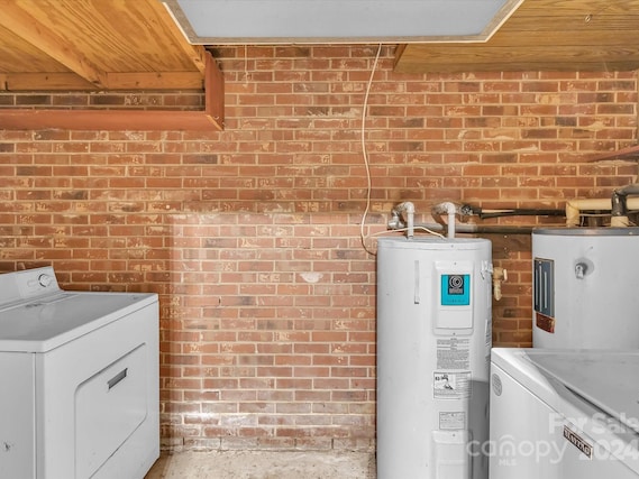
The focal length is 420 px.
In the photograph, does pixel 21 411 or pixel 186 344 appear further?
pixel 186 344

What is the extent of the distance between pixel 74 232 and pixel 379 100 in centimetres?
190

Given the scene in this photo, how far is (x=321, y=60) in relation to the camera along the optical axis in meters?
2.35

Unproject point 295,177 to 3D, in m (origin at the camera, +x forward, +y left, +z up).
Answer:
(2.37, 0.14, 0.35)

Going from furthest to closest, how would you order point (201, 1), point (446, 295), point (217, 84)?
point (217, 84), point (446, 295), point (201, 1)

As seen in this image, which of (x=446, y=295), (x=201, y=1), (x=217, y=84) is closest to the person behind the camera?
(x=201, y=1)

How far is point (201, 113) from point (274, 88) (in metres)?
0.53

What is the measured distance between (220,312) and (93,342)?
0.88m

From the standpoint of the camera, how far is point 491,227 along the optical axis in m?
2.37

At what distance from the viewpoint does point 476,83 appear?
93.1 inches

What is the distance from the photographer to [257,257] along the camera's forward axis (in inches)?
93.0

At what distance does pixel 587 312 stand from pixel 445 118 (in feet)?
4.09

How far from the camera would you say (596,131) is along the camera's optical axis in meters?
2.37

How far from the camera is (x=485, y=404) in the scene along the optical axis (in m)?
1.88

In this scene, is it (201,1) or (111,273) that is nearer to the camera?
(201,1)

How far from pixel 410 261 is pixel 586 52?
140 centimetres

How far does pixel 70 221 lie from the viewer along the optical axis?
7.72ft

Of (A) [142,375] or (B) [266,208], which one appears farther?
(B) [266,208]

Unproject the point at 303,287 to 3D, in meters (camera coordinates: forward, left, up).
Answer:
(2.37, 0.09, -0.28)

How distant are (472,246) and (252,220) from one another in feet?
3.86

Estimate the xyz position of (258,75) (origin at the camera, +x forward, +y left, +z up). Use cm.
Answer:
(235, 35, 93)

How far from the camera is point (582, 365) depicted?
1189mm

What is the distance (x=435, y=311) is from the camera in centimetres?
186
